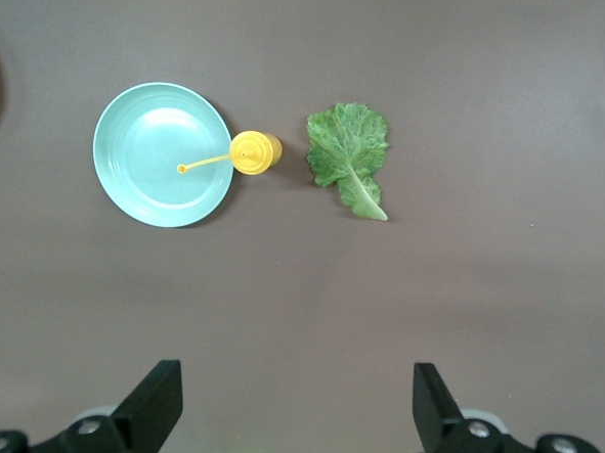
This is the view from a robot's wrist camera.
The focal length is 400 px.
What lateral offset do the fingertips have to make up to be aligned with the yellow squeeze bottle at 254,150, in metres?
Left: 0.064 m.
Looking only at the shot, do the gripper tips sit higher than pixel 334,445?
Yes.
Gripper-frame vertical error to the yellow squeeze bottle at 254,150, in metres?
Up: 0.111 m.
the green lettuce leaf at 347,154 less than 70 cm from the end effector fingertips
Yes.
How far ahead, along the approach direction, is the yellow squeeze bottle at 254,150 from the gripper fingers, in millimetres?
271 mm.
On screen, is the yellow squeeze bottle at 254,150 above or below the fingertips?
Above.
